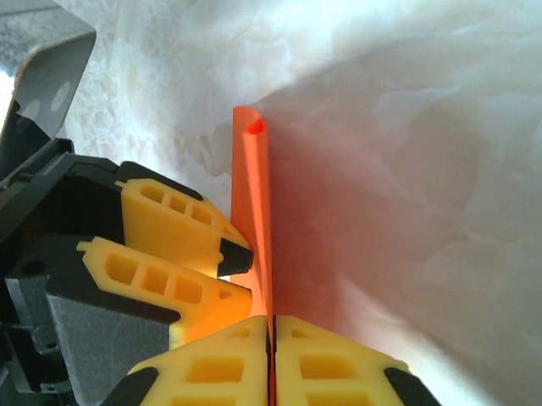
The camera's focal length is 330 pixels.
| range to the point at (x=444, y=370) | 89 mm |
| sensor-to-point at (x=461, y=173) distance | 78 mm |
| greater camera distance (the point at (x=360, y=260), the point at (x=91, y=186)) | the point at (x=91, y=186) |
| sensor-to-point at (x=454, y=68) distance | 76 mm |
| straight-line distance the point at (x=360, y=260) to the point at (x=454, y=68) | 59 mm |
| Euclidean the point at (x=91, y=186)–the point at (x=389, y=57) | 115 mm |
